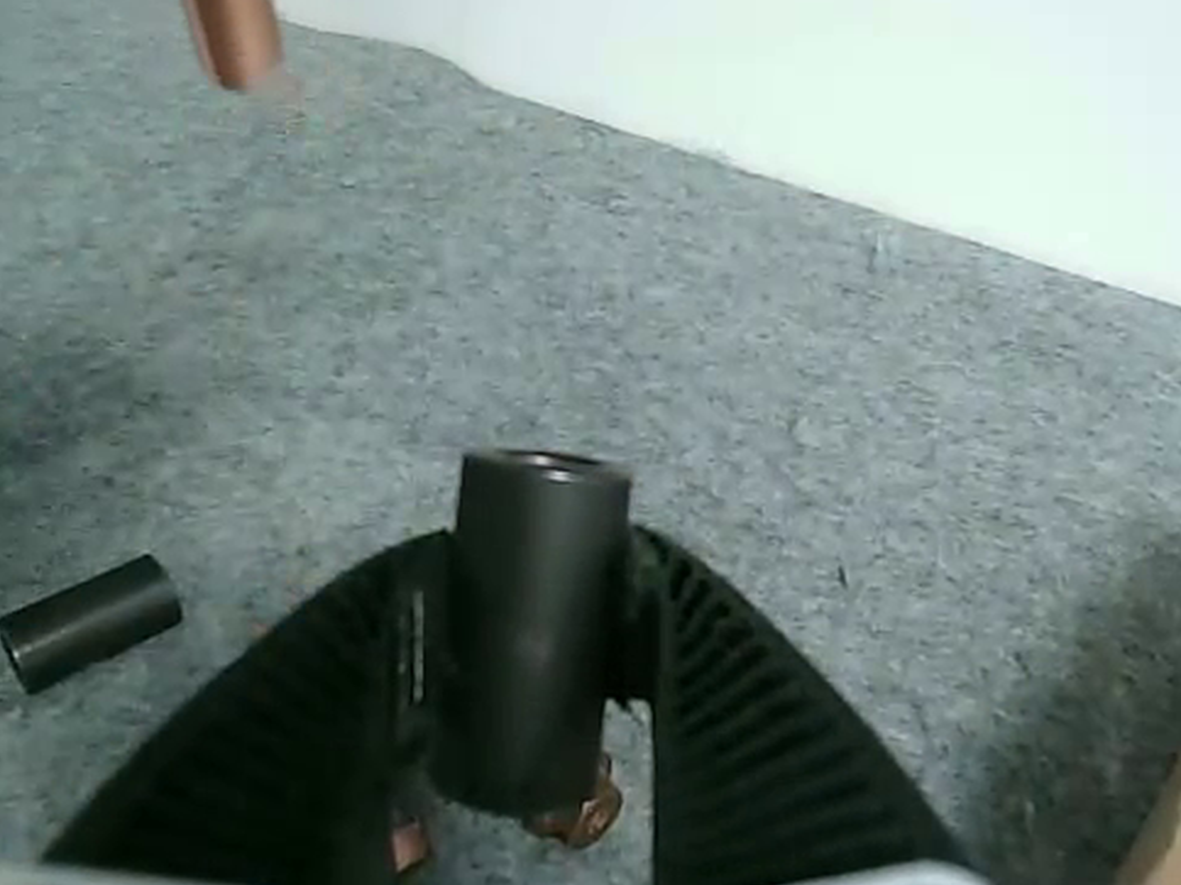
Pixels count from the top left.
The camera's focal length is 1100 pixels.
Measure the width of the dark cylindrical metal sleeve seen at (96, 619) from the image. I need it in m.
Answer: 0.016 m
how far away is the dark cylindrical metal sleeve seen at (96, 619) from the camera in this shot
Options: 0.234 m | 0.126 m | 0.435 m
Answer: 0.234 m
